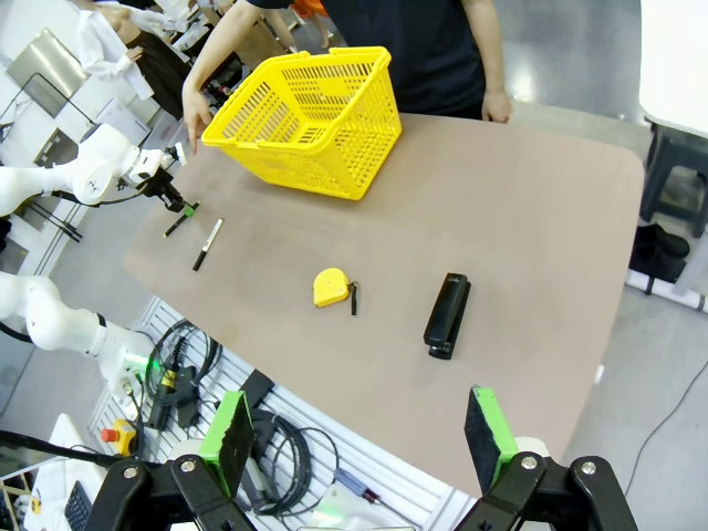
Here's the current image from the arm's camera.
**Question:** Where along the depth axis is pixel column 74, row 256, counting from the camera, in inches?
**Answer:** 132.4 in

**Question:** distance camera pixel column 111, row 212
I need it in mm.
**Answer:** 3335 mm

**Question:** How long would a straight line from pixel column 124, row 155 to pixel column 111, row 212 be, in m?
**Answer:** 3.171 m

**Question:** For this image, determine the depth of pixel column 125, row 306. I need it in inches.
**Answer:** 98.2 in

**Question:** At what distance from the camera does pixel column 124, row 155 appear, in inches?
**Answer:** 30.2 in

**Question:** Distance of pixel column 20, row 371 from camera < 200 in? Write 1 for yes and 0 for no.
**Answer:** 1

